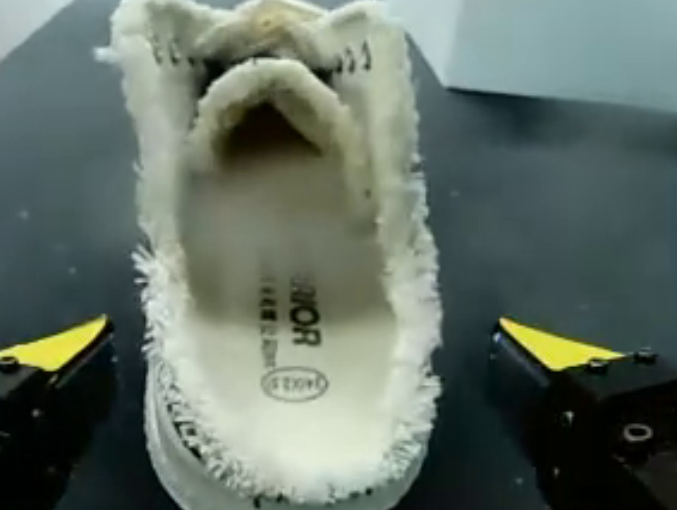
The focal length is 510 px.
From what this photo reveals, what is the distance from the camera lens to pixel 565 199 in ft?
0.846

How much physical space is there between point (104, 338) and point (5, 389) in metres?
0.038

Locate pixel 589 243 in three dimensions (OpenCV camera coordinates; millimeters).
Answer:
(124, -1, 229)

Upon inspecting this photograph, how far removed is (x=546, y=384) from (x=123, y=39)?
127 millimetres

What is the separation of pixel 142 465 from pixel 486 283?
14.5 cm

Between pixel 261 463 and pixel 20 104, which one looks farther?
pixel 20 104

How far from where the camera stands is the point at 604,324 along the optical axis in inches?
7.40

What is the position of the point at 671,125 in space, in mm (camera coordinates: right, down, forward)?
(295, -97, 365)

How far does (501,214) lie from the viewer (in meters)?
0.242

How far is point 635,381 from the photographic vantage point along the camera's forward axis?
70mm

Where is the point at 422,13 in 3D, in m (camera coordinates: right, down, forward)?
(0.080, -0.220, 0.425)

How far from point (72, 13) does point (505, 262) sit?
50.3 centimetres

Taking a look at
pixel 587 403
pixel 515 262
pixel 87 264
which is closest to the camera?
pixel 587 403

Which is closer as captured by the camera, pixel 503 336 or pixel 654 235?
pixel 503 336

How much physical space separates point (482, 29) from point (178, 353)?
1.074 feet

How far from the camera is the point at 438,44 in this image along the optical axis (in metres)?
0.382

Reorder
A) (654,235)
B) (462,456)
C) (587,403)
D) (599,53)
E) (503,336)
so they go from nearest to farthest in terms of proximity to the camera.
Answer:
1. (587,403)
2. (503,336)
3. (462,456)
4. (654,235)
5. (599,53)

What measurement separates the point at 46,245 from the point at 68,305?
0.038 m

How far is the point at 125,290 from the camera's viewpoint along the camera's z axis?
17.6cm

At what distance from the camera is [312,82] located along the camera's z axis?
0.138m

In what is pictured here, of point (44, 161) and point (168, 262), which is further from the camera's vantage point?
point (44, 161)

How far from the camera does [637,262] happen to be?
220 millimetres

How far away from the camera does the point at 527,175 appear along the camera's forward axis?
0.272m
